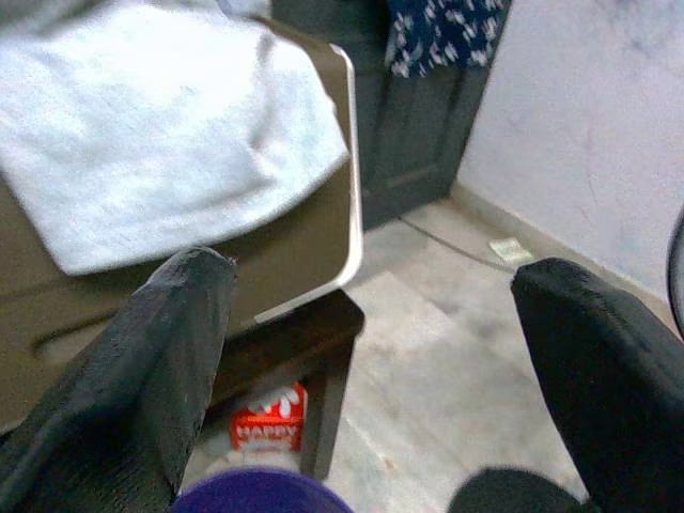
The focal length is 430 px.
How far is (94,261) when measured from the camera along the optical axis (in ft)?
0.760

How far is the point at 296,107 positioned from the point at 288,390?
2.000 feet

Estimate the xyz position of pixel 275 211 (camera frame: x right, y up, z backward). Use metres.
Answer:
(-0.043, 0.028, -0.280)

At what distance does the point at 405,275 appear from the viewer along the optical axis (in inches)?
47.34

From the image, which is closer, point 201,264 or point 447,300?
point 201,264

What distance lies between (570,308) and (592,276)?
1.1 centimetres

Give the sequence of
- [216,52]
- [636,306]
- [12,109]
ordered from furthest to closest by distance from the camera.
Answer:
[216,52], [12,109], [636,306]

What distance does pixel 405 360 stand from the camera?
97.9cm

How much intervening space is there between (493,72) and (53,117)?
130.5cm

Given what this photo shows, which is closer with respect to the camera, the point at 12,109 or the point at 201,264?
the point at 201,264

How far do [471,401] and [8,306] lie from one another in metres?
0.869

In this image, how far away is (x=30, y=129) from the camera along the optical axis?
0.706ft

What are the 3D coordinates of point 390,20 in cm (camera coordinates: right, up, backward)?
(9.8, 46.8, -85.9)

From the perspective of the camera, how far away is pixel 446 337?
104.5cm

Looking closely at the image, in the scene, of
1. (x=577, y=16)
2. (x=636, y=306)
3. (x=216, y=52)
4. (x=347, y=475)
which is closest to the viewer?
(x=636, y=306)

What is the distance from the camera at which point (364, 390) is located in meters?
0.913

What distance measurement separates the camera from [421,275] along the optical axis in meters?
1.209

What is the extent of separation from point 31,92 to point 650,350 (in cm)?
27.0

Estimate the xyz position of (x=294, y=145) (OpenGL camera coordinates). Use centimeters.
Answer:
(-3.1, 7.0, -27.8)

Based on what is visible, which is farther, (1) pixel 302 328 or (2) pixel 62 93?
(1) pixel 302 328

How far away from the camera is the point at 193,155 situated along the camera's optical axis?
0.795 ft

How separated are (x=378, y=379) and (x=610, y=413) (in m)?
0.905

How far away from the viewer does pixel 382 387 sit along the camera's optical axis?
0.921 metres
